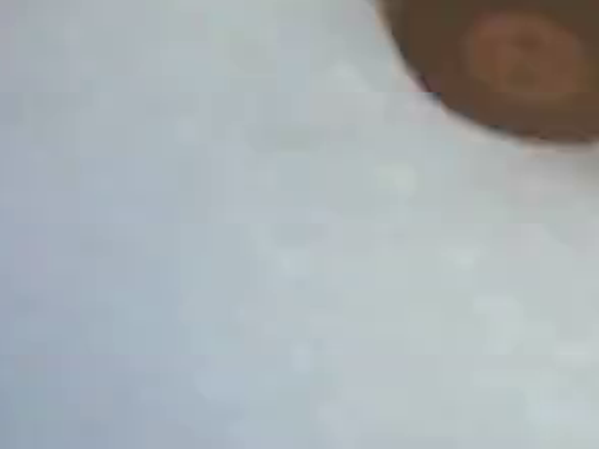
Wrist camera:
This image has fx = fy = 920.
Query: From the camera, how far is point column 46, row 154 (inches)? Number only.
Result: 5.5
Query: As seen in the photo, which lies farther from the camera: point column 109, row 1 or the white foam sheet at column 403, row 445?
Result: white foam sheet at column 403, row 445
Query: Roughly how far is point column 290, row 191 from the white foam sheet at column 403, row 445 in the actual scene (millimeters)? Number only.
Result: 61
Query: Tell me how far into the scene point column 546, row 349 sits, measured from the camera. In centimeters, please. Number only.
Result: 16.6
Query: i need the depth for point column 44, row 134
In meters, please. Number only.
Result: 0.138
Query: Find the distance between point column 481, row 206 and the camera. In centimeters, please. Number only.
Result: 14.8
